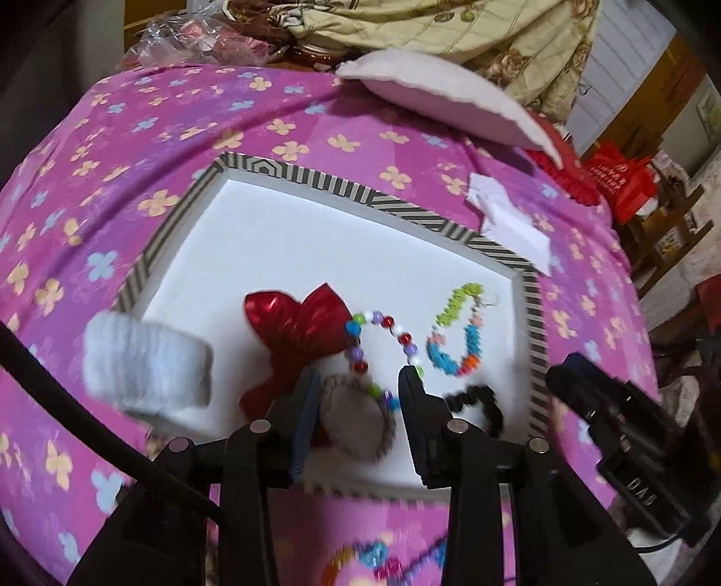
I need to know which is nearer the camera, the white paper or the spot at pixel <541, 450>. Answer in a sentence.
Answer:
The spot at pixel <541, 450> is in front.
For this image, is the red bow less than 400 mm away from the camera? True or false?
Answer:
True
